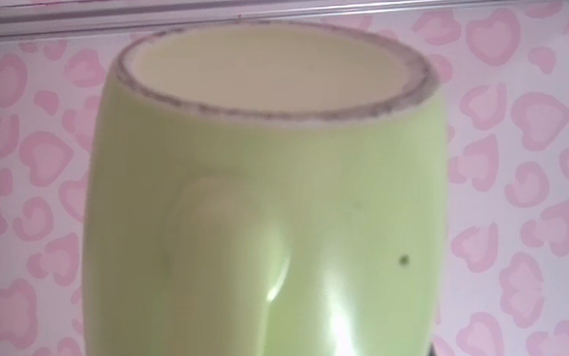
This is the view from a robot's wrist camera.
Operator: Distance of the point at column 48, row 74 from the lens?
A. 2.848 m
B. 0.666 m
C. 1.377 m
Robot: B. 0.666 m
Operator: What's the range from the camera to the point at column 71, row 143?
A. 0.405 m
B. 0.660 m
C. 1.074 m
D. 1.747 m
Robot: B. 0.660 m
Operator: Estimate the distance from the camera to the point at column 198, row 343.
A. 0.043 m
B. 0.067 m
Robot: B. 0.067 m
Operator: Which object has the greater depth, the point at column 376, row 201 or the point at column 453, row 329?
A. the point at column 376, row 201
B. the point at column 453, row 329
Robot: B. the point at column 453, row 329
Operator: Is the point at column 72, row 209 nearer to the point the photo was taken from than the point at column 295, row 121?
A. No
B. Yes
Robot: A. No
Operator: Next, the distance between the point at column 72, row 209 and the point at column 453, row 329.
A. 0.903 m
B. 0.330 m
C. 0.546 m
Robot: C. 0.546 m
